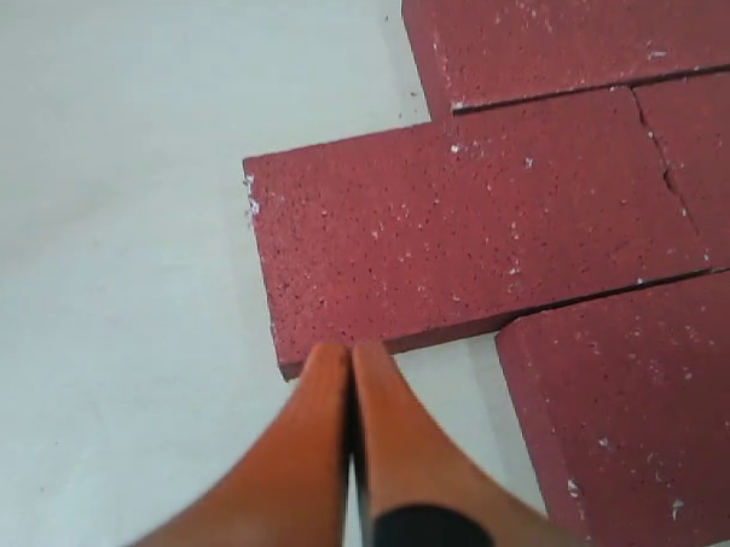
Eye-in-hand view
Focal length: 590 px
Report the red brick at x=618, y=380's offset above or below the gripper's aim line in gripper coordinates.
The TCP, moving up or down in gripper coordinates to center on the red brick at x=618, y=380, needs to go 10.2 cm down.
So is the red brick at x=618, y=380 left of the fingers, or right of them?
To line up with the red brick at x=618, y=380, the gripper must shift right.
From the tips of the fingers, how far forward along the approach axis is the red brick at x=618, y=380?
The fingertips would draw level with the red brick at x=618, y=380 after a forward move of 15.0 cm.
